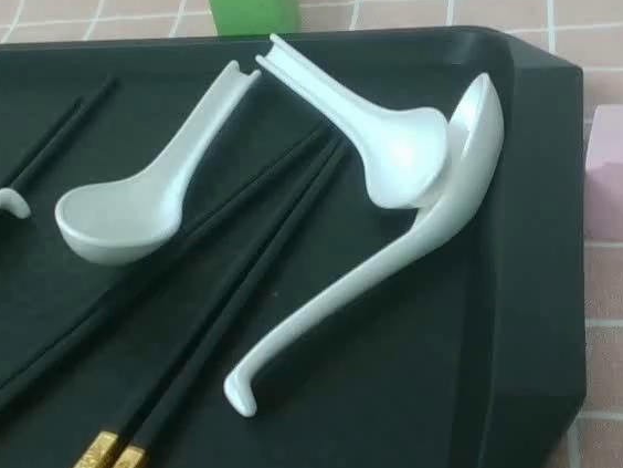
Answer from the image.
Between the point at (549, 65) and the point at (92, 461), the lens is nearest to the point at (92, 461).
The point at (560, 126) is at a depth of 39 cm.
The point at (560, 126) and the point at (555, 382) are 13 cm apart.
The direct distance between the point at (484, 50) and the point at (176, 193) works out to 16 cm.
